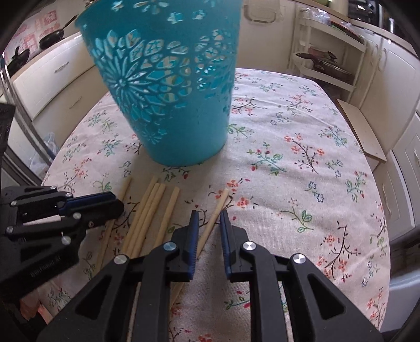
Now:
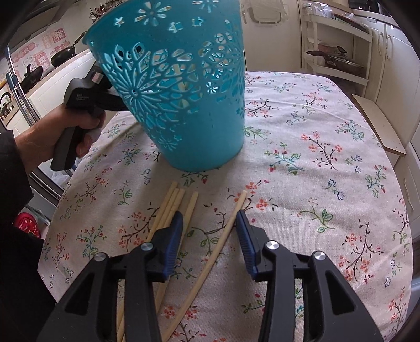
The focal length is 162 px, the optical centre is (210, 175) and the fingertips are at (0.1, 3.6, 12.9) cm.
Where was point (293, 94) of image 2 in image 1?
[279, 95]
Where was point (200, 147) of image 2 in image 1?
[184, 142]
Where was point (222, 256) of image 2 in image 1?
[203, 253]
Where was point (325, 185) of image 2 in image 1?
[306, 187]
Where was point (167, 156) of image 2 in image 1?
[149, 150]
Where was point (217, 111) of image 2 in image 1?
[204, 108]
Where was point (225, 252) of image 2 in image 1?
[207, 249]
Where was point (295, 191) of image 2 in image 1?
[276, 192]
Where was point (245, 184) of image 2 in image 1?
[226, 181]
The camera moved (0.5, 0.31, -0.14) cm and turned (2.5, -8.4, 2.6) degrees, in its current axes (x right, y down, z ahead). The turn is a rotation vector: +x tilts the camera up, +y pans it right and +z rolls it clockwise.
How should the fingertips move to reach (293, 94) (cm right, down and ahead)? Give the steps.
Match in image 1: (279, 95)
Lens distortion: too large to triangulate
Depth ≈ 21.8 cm
Right of the camera ≈ 13.9 cm
Down from the camera ≈ -13.5 cm
From the fingertips = (right, down, depth) - fingertips = (13.9, -13.5, 21.8) - (0.1, 3.6, 12.9) = (13.8, -17.1, 8.9) cm
Between the fingers? no
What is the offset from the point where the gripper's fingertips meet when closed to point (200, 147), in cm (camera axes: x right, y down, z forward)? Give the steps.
Match in image 1: (184, 142)
Lens distortion: small
Corrected for the turn = (184, 142) rotated by (-2.5, 8.4, -2.6) degrees = (207, 150)
Shift in x = 207 - 200 = 7 px, too small to triangulate
Depth ≈ 13.5 cm
Right of the camera = (x - centre x) * depth / focal length = (200 - 210) * 13.5 / 162 = -0.8 cm
Down from the camera = (y - centre y) * depth / focal length = (147 - 175) * 13.5 / 162 = -2.3 cm
From the fingertips = (right, down, depth) - fingertips = (-0.8, -2.3, 13.5) - (0.1, 3.6, 12.9) = (-0.9, -5.9, 0.6) cm
Between the fingers? no
